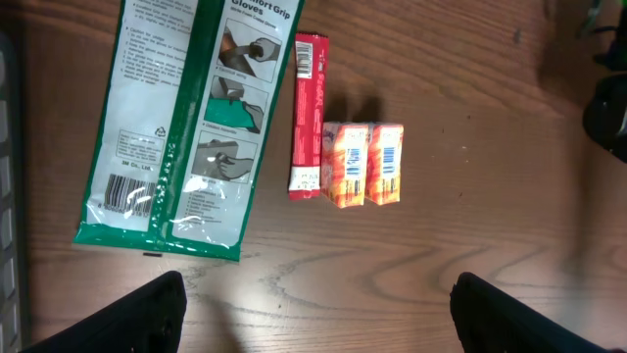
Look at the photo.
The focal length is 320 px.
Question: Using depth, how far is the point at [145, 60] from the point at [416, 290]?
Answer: Roughly 38 centimetres.

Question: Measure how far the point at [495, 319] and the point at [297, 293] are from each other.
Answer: approx 30 centimetres

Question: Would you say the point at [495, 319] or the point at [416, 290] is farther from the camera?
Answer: The point at [416, 290] is further.

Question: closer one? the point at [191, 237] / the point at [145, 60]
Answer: The closer one is the point at [145, 60].

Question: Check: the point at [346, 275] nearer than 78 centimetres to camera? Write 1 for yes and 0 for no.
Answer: 1

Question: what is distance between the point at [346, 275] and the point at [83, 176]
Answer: ~28 centimetres

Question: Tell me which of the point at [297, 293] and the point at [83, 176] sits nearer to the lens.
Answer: the point at [83, 176]

